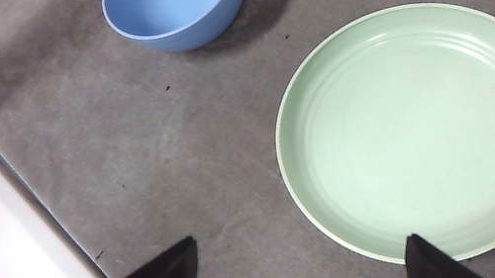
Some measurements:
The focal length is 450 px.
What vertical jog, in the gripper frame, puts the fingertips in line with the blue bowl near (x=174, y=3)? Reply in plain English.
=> The up/down offset of the blue bowl near (x=174, y=3) from the tool axis, in the end effector's frame, is 0.041 m up.
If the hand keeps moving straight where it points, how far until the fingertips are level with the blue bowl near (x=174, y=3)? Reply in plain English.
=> Measured along the approach axis, the fingertips are short of the blue bowl near (x=174, y=3) by 0.359 m.
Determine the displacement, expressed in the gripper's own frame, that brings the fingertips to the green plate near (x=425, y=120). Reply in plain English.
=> In the gripper frame, the offset from the fingertips to the green plate near (x=425, y=120) is 0.093 m right, 0.033 m down and 0.214 m forward.
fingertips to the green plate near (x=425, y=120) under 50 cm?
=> yes
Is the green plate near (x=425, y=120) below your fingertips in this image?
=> No.
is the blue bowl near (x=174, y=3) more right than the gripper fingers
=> no
